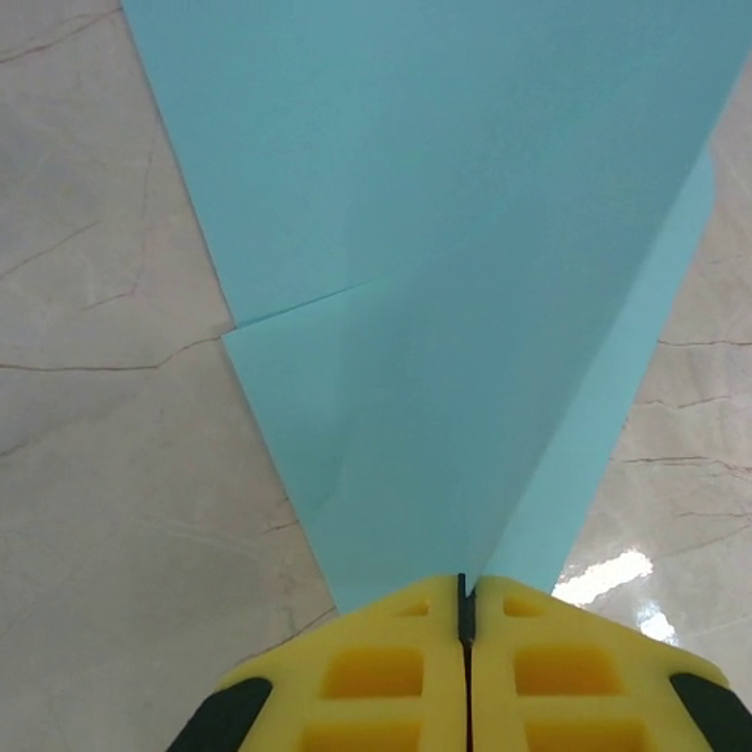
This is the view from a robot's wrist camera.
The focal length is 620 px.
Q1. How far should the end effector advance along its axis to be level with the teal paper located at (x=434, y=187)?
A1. It's 4.4 cm.

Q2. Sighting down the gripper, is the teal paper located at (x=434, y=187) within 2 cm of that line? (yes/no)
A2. no

